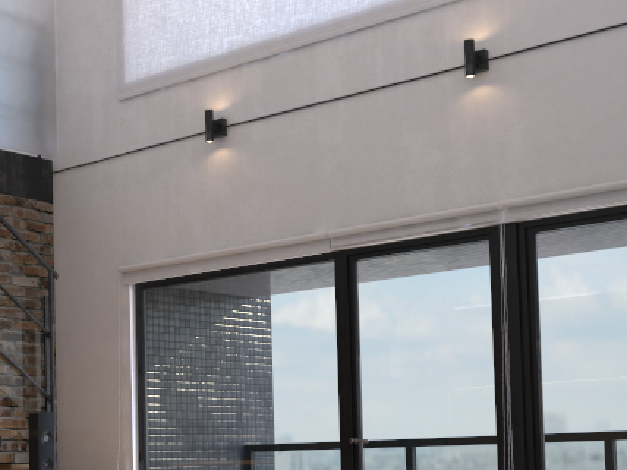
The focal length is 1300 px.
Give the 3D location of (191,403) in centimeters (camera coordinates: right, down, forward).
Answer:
(-73, 101, 773)

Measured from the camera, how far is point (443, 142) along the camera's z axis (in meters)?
6.82

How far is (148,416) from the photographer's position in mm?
7927

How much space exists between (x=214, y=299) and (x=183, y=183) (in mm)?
737

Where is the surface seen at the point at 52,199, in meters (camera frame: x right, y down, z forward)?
(-1.73, -0.24, 8.58)

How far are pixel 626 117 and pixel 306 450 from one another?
244 centimetres

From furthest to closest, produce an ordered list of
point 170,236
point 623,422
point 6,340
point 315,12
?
point 170,236 → point 315,12 → point 6,340 → point 623,422

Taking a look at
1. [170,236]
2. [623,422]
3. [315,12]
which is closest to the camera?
[623,422]

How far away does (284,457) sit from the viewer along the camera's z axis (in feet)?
23.8

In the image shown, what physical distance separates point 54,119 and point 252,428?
262 centimetres

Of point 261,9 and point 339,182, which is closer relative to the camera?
point 339,182

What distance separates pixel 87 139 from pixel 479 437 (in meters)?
3.40

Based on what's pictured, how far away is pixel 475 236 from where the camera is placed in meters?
6.71

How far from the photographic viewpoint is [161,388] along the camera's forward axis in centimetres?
789

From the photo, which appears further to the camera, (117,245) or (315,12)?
(117,245)

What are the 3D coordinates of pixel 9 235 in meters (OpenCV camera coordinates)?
(-1.95, -0.01, 8.24)

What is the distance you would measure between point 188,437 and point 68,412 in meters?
1.02

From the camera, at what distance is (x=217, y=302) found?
25.3 ft

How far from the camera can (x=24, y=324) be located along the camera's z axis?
6988 mm

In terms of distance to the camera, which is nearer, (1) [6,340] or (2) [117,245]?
(1) [6,340]

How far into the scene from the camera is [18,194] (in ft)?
27.4

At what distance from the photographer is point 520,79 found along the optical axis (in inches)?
260

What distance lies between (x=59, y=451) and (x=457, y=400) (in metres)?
2.94
